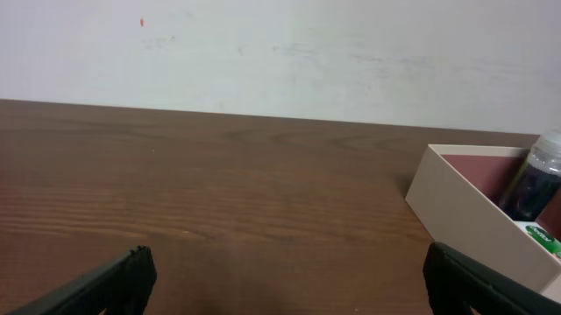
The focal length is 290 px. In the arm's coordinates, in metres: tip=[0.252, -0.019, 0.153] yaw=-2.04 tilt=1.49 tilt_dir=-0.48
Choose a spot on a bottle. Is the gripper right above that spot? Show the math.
Bottle: pixel (530, 192)
Going straight down, the gripper lands: below the image
Gap right in the image: about 0.327 m
Gap up in the image: about 0.218 m
Image right, in the arm's axes = (cos(yaw), sin(yaw)) = (cos(-2.04), sin(-2.04)) = (-0.452, -0.892)
Image up, in the arm's axes = (-sin(yaw), cos(yaw)) = (0.892, -0.452)
Move = gap right * image right + gap up * image up = 0.327 * (-0.452, -0.892) + 0.218 * (0.892, -0.452) = (0.047, -0.390) m
Target = tip + move = (0.252, -0.019) + (0.047, -0.390) = (0.299, -0.409) m
Distance to move = sqrt(0.047^2 + (-0.390)^2) = 0.393 m
Lined up (within 0.02 m)? 0.393 >= 0.02, so no
